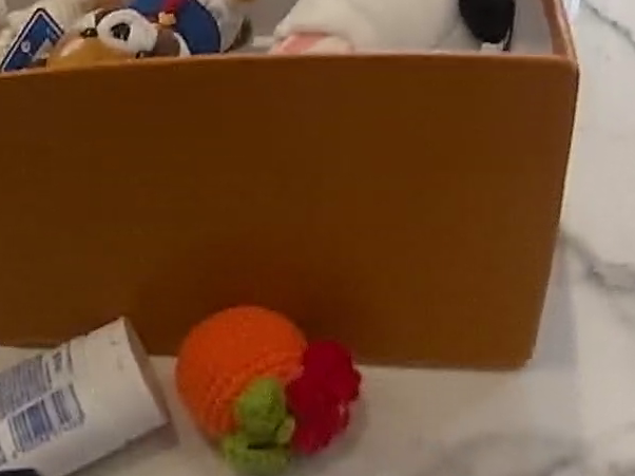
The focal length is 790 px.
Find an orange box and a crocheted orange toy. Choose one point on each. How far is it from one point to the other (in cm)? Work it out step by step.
Orange box: at (384, 201), depth ~ 21.3 cm
Crocheted orange toy: at (273, 396), depth ~ 21.9 cm
Gap across the image ~ 6.2 cm
Depth gap = 21.9 - 21.3 = 0.6 cm
Total distance = sqrt(gap across the image**2 + depth gap**2) = sqrt(6.2**2 + 0.6**2) = 6.2 cm
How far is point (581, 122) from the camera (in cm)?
34.4
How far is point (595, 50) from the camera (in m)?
0.38
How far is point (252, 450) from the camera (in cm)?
23.0
